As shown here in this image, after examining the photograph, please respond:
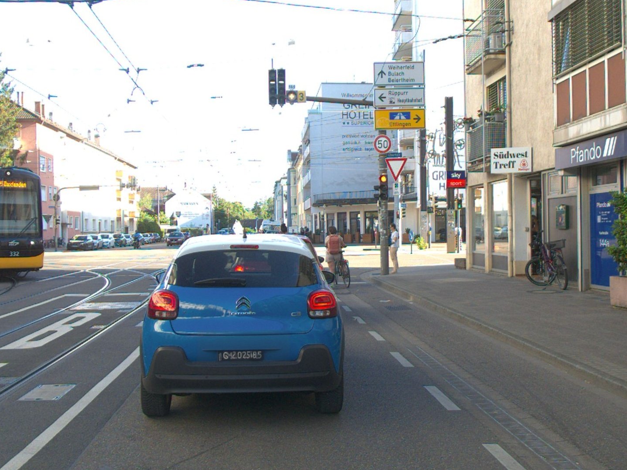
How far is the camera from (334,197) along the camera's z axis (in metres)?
74.1

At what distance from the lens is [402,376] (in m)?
7.63

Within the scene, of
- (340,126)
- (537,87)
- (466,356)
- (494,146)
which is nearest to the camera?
(466,356)

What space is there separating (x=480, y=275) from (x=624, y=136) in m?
8.18

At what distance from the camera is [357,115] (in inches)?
2922

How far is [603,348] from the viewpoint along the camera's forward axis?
27.1ft

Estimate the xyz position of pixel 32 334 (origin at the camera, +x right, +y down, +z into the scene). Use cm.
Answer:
(-417, 141, 1056)

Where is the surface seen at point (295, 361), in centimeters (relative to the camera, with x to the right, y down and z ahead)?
(-14, 95, 556)

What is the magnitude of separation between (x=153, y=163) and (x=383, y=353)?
34.1 metres

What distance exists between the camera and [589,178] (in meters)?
14.7

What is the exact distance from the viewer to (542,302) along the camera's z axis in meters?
12.9

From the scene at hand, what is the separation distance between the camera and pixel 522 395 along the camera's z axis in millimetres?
6697

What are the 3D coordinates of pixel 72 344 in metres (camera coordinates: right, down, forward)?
(-3.31, 1.43, 9.76)

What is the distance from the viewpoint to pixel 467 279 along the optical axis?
18575 mm

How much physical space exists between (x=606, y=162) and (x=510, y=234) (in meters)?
5.13

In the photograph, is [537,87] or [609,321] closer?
[609,321]

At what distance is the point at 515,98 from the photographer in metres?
18.7

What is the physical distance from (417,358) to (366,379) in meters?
1.56

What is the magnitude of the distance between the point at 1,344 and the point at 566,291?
429 inches

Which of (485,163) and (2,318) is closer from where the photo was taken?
(2,318)

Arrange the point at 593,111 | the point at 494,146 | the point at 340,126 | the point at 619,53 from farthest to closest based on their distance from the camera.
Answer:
the point at 340,126
the point at 494,146
the point at 593,111
the point at 619,53

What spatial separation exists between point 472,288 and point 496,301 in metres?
2.61

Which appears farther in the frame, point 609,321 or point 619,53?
point 619,53
